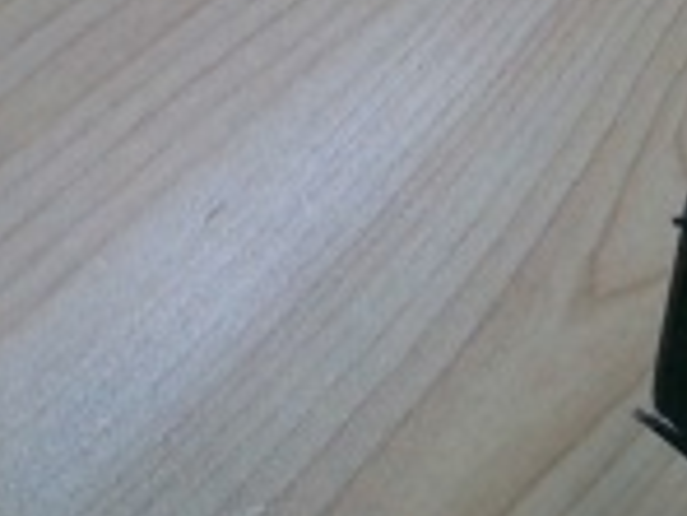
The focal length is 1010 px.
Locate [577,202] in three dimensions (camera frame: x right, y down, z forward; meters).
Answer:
(0.035, -0.009, 0.169)

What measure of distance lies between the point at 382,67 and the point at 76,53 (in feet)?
0.168

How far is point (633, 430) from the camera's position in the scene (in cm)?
15.6

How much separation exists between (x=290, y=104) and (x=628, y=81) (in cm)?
5.7

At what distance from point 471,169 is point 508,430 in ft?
0.135

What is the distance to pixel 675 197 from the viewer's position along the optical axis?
0.173 meters

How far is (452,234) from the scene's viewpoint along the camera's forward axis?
162 mm

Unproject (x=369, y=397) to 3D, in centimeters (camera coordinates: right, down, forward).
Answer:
(0.3, 2.0, 15.0)

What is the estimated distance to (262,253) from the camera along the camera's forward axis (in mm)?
155

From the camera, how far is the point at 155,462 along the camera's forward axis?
13.9 cm

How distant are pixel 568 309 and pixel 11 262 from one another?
0.084 meters

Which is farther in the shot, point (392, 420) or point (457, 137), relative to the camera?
point (457, 137)

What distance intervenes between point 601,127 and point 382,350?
0.055 metres

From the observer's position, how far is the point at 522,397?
0.507ft

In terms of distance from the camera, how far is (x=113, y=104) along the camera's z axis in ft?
0.522

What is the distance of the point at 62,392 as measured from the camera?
0.459ft

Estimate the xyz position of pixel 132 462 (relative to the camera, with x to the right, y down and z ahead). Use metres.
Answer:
(-0.029, 0.028, 0.139)

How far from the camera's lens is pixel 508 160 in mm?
170
